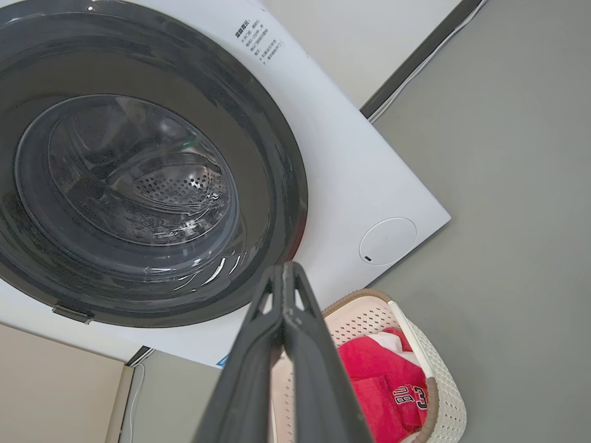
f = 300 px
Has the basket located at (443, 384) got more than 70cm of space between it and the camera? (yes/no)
no
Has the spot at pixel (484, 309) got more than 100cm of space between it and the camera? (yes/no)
no
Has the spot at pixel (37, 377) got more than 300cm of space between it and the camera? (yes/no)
no
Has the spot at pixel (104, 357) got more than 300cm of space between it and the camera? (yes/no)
no
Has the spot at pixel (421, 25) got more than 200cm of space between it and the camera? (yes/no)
no
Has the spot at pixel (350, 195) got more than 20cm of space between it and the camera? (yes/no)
yes
